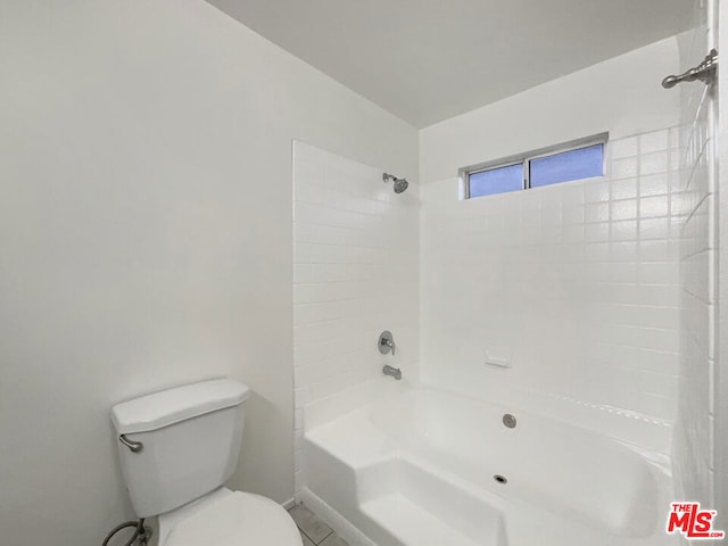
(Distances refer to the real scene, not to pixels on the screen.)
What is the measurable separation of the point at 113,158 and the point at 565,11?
1.98 metres

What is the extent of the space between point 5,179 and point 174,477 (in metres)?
1.09

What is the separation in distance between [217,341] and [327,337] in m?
0.63

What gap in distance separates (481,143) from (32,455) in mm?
2669

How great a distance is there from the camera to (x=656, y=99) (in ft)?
5.03

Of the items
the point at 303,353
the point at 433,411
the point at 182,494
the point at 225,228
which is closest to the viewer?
the point at 182,494

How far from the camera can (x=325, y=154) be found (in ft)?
5.97

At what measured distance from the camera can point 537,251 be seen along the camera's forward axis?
6.25 feet

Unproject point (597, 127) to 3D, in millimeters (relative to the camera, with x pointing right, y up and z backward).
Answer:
(1299, 806, -1702)

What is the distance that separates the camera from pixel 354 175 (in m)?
1.99

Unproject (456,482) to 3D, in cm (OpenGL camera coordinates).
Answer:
(38, -85, -124)

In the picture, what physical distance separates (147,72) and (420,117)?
173 centimetres

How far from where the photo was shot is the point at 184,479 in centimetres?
110

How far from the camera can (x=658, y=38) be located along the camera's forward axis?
1.51 m

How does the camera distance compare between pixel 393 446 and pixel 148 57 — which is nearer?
pixel 148 57

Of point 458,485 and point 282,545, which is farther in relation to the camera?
point 458,485

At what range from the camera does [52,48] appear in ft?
3.28

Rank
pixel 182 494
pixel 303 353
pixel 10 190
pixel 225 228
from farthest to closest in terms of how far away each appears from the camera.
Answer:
pixel 303 353 > pixel 225 228 > pixel 182 494 > pixel 10 190

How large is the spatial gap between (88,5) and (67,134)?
47 centimetres

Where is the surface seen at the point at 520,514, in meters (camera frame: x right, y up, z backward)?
(0.55, -0.85, -1.08)

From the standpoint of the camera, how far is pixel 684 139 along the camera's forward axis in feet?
4.00

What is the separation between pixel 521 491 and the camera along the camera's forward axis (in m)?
1.64

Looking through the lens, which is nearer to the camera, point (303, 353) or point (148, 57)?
point (148, 57)
